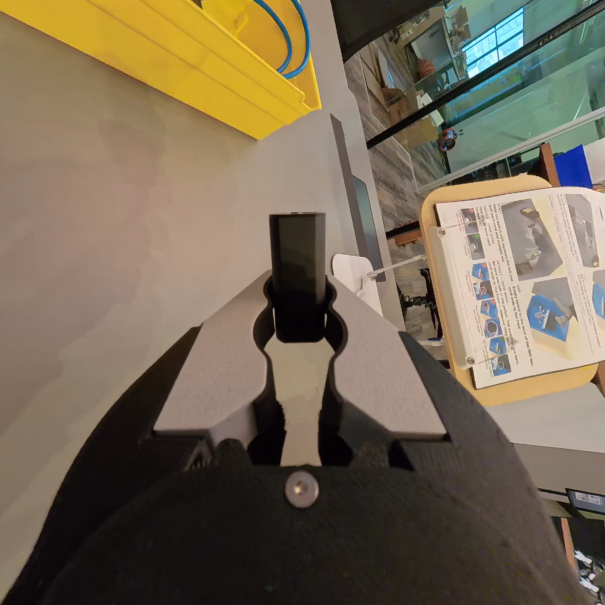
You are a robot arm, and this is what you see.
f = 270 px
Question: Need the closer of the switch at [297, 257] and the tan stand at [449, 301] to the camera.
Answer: the switch

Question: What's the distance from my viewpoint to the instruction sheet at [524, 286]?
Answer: 427mm

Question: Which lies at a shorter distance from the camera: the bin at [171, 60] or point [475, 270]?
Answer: the bin at [171, 60]

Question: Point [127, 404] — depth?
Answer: 68mm

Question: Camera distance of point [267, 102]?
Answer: 320mm

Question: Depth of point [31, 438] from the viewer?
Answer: 173mm

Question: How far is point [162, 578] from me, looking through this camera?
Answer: 40mm

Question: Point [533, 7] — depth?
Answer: 4338mm

